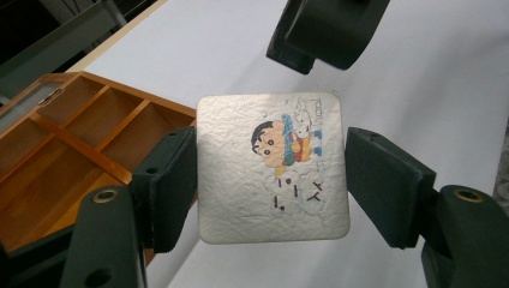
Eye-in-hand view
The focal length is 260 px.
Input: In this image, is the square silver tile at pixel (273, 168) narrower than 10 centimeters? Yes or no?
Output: yes
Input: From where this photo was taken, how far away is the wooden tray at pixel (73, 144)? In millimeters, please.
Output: It's 204 millimeters away.
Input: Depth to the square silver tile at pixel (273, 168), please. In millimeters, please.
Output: Approximately 92 millimeters.
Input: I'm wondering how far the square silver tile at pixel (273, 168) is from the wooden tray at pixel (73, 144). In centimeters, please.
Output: Close to 18.7 centimeters.
